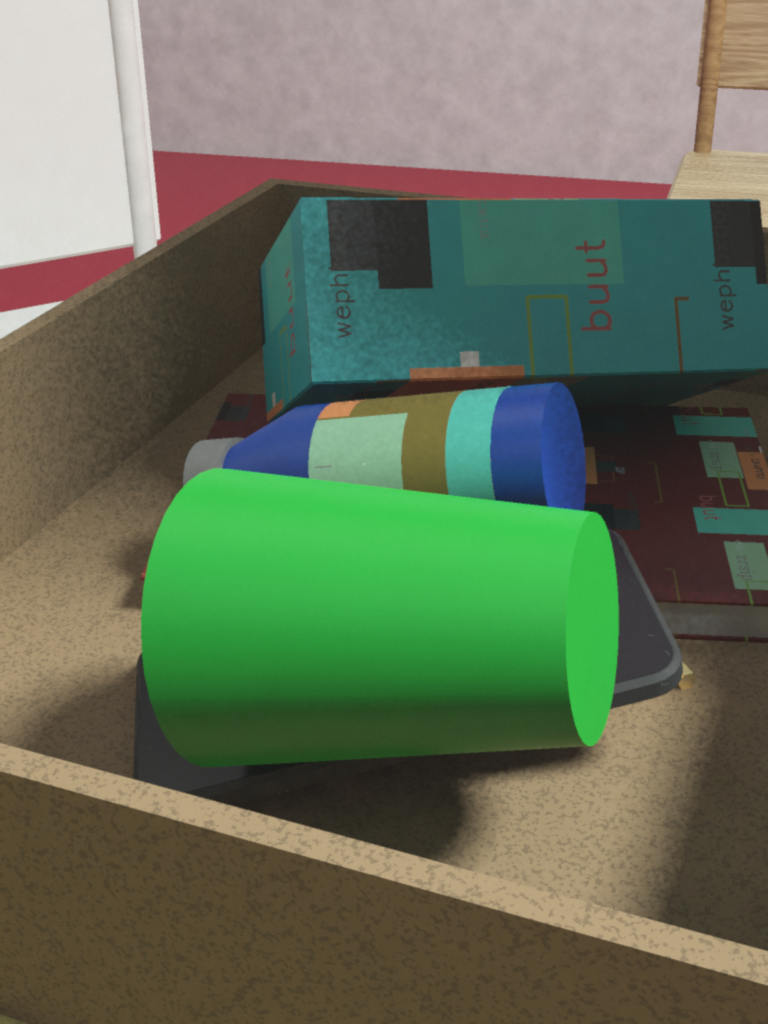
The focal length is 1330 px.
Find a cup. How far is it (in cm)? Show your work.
Pixel: (373, 622)
Edges: (141, 618), (617, 618)
Apparent size = 617 - 141 = 476 px
Real size ≈ 11.3 cm
Depth = focal length × real size / apparent size = 1330 × 11.3 / 476 = 31.6 cm
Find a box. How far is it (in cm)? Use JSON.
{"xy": [513, 298], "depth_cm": 45.2}
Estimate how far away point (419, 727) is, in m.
0.296
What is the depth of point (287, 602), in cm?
29.6
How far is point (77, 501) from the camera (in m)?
0.503
